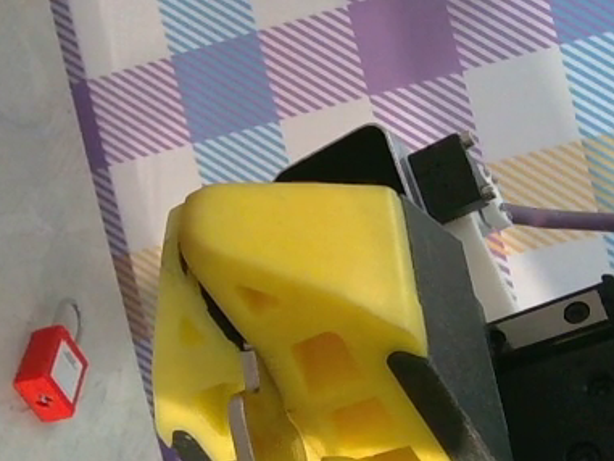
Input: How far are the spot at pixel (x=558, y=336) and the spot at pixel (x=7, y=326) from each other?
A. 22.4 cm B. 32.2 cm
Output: B
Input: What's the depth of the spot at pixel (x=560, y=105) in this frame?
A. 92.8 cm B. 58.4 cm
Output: B
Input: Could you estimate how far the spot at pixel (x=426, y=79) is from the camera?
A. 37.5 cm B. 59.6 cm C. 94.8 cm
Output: B
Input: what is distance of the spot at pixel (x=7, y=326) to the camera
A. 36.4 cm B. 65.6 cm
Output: A
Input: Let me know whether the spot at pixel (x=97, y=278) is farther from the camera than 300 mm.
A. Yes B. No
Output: A
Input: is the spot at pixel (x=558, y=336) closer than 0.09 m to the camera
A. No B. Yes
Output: A
